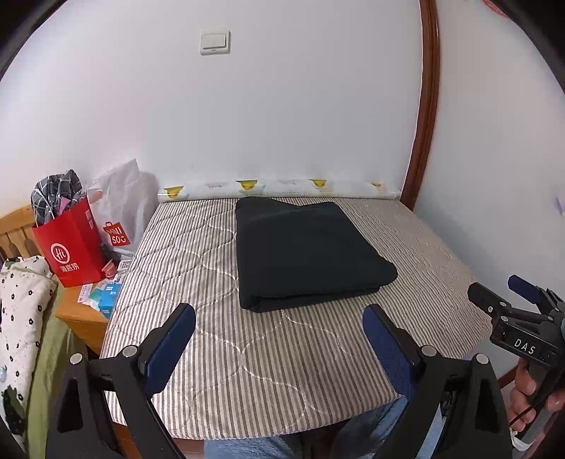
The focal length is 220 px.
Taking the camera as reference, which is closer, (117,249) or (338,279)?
(338,279)

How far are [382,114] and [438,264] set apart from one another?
1.852 ft

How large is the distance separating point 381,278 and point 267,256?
21.1 centimetres

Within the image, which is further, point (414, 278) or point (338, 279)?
point (414, 278)

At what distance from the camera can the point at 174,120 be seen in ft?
1.763

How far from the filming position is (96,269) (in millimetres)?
532

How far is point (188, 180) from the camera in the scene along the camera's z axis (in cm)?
66.7

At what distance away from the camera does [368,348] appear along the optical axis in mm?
303

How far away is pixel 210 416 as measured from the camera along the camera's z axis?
0.677ft

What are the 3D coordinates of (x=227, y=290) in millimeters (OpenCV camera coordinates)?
(-94, 84, 386)

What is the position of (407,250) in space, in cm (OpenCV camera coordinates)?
(34.9, 1.5, 52.1)

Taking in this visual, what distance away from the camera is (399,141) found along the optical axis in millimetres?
710

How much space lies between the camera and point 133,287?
360 mm

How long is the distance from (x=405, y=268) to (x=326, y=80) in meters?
0.616

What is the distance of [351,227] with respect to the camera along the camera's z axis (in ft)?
1.557

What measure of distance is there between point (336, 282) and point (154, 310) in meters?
0.321

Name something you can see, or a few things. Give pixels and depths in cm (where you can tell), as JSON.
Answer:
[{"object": "folded dark garment", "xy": [307, 250], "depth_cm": 40.1}, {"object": "red bag", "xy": [71, 247]}]

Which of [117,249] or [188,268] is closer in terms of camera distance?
[188,268]
